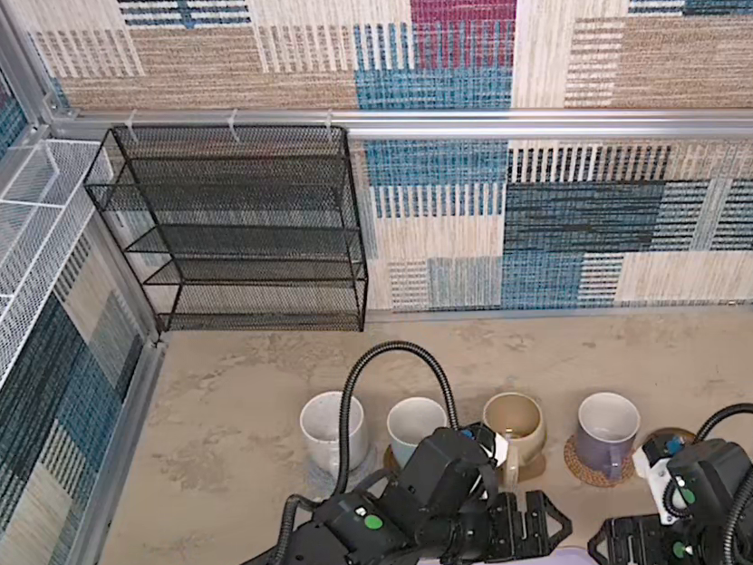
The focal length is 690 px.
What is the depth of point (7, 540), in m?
0.864
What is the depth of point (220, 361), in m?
1.174
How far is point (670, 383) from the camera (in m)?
1.125
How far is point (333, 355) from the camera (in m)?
1.172
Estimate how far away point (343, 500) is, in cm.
59.4
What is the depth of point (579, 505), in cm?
100.4
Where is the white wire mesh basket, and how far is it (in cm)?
(9, 261), 81.4 cm
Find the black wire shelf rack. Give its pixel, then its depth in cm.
(219, 228), 111.5 cm
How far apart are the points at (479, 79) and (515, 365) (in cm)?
44.6
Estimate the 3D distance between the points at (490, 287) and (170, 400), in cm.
57.2
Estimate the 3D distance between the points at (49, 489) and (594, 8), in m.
0.964
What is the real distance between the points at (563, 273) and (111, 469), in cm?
81.4
